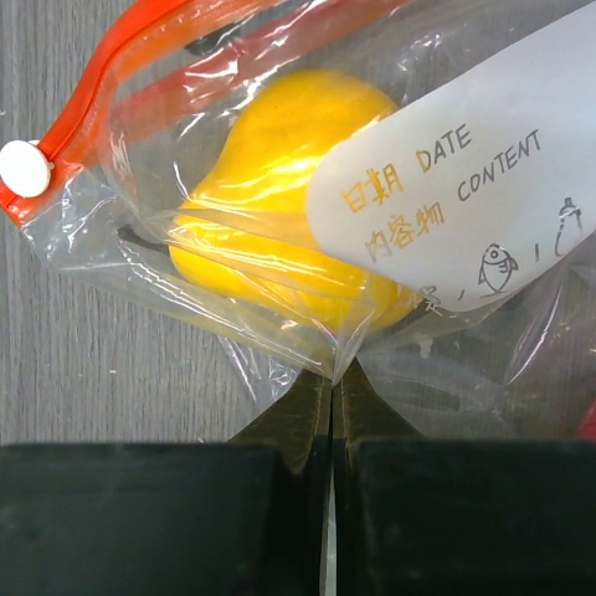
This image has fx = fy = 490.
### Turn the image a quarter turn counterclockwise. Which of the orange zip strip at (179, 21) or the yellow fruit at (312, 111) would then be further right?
the yellow fruit

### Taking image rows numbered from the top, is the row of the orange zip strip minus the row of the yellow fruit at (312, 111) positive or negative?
negative

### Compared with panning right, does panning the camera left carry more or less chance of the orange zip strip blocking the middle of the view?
more

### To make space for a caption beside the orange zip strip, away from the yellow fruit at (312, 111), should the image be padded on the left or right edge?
left

